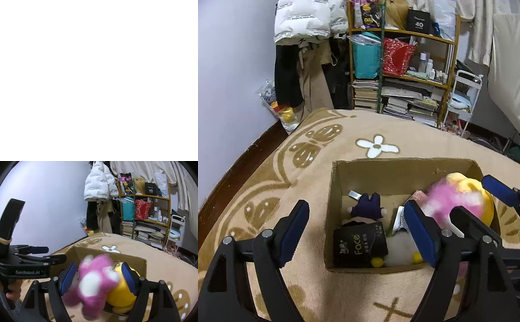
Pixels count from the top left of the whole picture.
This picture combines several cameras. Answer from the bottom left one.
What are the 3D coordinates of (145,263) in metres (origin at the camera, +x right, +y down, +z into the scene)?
(0.118, 0.051, 0.162)

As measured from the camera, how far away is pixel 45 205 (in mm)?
805

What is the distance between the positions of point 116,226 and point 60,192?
1067 mm

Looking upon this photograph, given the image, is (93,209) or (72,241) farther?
(72,241)

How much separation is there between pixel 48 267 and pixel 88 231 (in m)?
1.176

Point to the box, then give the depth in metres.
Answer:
(131, 259), 0.185 metres

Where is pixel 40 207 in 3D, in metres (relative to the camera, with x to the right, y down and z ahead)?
(-0.827, -0.518, 0.767)

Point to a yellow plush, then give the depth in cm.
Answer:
(121,296), 10.0 cm

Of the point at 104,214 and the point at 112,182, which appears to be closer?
the point at 112,182

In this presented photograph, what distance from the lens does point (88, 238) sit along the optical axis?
588mm

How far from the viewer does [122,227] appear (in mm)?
1076

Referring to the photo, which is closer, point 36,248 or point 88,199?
point 36,248

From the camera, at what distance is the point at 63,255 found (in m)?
0.137

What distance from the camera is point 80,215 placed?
121.0 cm

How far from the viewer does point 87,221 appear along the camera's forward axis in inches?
44.13

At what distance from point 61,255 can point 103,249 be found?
0.294 m

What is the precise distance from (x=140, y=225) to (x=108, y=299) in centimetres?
106.7

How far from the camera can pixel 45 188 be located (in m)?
0.686

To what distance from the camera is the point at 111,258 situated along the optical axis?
216mm
